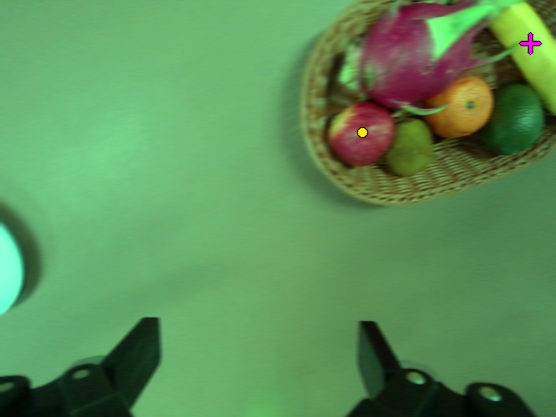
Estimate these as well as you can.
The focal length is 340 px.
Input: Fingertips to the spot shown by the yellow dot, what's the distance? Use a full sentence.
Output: The gap from the gripper tips to the spot shown by the yellow dot is around 10.7 in.
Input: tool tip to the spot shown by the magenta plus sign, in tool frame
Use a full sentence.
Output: The three-part move needed to put the fingertips on the spot shown by the magenta plus sign is 11.4 in to the right, 9.1 in up and 9.2 in forward.
